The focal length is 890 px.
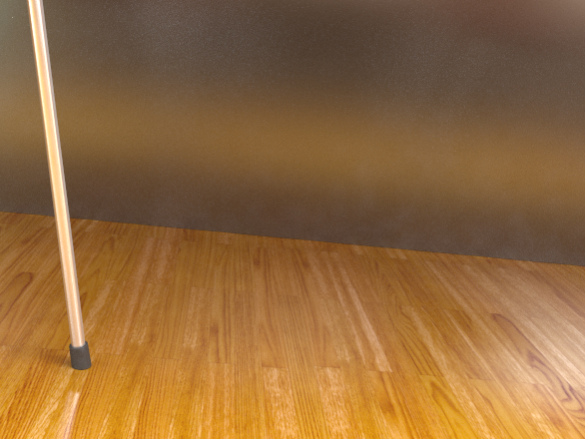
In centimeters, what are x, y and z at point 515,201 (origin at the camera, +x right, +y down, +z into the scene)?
(35, -3, 139)

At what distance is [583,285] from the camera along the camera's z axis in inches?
51.0

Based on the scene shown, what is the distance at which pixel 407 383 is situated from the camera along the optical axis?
2.80ft

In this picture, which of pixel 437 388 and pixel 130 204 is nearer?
pixel 437 388

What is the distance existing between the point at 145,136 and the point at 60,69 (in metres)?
0.16

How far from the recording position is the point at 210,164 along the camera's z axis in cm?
135

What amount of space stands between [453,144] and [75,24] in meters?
0.60

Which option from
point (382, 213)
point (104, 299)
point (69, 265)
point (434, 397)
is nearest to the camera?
point (69, 265)

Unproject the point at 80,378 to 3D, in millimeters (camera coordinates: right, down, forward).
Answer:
(-186, 139, 781)

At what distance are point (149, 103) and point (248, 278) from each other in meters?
0.35

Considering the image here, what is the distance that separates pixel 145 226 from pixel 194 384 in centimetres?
58

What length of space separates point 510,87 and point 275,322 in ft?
1.96

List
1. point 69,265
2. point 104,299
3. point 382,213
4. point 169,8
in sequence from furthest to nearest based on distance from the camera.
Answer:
point 382,213 > point 169,8 > point 104,299 > point 69,265

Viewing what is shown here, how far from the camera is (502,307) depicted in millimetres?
1140

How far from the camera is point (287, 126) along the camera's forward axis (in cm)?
134

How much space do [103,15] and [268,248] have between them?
0.42 meters

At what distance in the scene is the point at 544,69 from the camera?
1345mm

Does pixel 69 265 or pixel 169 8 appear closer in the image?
pixel 69 265

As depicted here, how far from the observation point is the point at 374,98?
134cm

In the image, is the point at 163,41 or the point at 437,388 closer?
the point at 437,388

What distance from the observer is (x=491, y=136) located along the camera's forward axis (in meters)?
1.36

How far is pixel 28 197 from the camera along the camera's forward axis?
1.34m

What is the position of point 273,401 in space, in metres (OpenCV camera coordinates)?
(-0.02, 0.16, 0.78)
